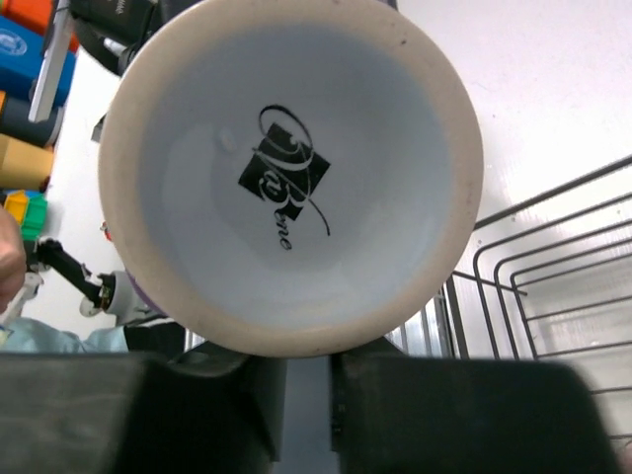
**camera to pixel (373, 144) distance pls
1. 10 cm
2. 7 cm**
2.

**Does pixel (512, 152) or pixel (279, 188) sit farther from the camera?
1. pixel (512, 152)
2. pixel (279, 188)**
1.

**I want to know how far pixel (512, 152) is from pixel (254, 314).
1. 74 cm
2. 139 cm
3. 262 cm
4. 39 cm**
4.

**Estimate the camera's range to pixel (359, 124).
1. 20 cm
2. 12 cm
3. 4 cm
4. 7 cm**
4.

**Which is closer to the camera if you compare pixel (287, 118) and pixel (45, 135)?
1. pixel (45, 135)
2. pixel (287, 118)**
2.

